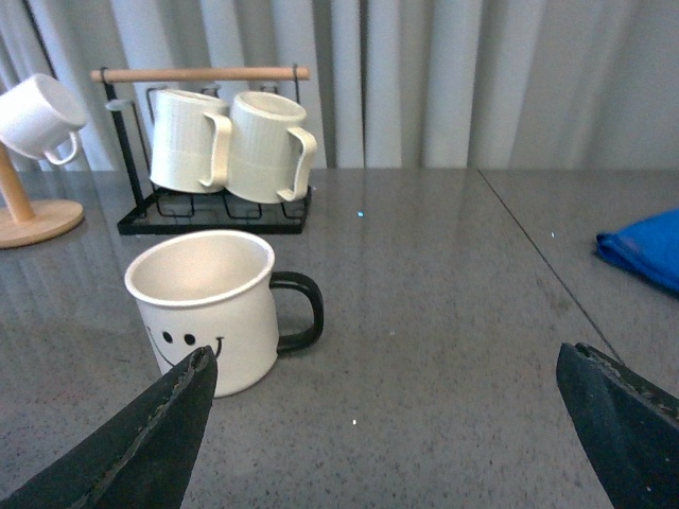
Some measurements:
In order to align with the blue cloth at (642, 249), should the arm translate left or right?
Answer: right
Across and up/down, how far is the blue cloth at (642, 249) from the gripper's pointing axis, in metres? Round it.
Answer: 0.29 right; 0.13 down
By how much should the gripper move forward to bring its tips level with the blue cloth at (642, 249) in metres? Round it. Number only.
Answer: 0.29
